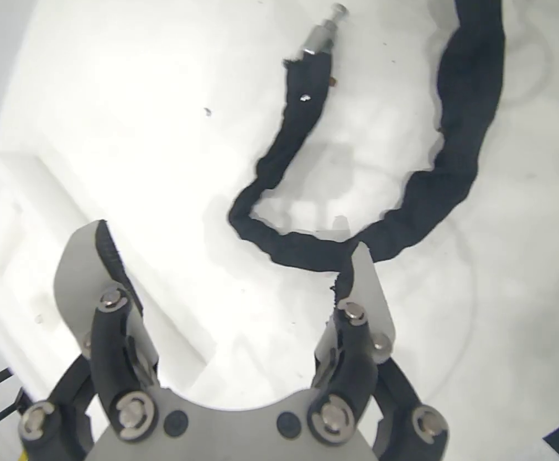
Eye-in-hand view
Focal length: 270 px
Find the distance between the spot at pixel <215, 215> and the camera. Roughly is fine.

9 inches

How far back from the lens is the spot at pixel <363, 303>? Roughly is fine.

4 inches

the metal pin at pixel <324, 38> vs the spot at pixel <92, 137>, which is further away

The spot at pixel <92, 137>

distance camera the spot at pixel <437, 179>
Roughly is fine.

7 inches

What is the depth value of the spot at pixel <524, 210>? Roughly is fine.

7 inches

